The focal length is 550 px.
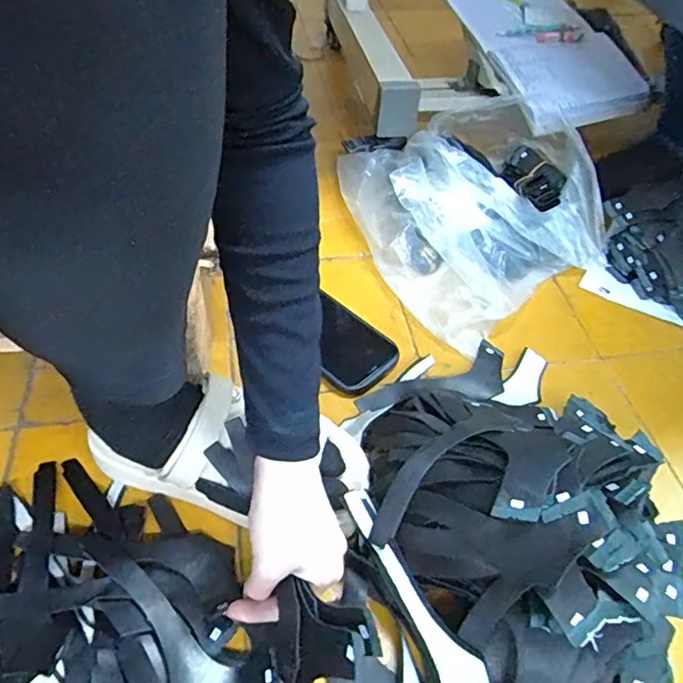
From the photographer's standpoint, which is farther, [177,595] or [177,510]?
[177,510]

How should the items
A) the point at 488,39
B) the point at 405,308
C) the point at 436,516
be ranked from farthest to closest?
the point at 488,39 > the point at 405,308 > the point at 436,516

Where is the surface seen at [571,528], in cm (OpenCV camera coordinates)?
(14.6, 11.9, 35.1)

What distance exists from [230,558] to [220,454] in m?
0.098

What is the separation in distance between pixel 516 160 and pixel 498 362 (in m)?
0.316

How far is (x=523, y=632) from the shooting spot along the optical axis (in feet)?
1.169

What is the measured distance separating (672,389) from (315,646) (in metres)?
0.449

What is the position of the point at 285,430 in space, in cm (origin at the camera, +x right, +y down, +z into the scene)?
(-3.5, 5.5, 34.4)

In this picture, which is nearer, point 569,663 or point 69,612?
point 569,663

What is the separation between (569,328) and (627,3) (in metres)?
0.812

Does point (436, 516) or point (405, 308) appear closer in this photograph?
point (436, 516)

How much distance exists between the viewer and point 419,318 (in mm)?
624

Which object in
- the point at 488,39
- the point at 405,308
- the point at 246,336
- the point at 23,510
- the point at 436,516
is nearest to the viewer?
the point at 246,336

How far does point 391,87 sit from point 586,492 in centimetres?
55.7

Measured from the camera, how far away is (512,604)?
0.360 meters

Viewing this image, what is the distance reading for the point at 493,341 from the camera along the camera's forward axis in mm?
603

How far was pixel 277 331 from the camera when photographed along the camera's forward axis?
34.0cm

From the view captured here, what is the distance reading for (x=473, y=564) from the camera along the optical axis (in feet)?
1.232

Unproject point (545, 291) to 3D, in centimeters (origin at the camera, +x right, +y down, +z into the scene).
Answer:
(23.9, -5.9, 64.8)

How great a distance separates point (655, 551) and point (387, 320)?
1.107 ft

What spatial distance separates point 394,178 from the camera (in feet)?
2.288

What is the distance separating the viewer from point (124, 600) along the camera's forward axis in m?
0.407

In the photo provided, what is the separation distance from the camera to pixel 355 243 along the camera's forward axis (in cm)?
69.5
